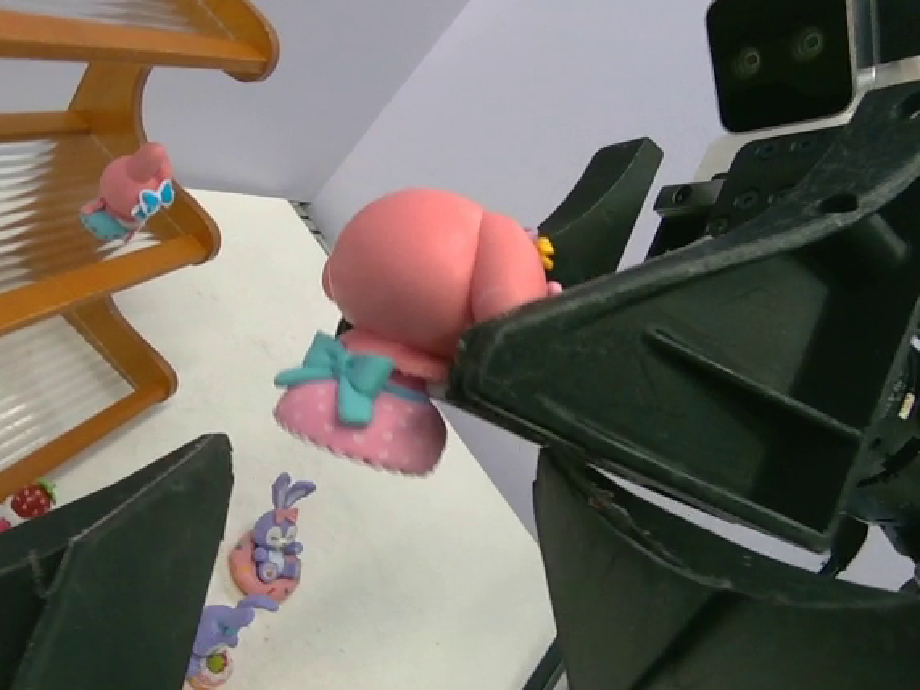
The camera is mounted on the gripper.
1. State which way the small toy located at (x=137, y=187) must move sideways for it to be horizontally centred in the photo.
right
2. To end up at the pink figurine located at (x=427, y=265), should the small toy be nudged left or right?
right
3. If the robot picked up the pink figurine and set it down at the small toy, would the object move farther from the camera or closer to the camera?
farther
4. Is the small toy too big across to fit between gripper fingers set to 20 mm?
yes
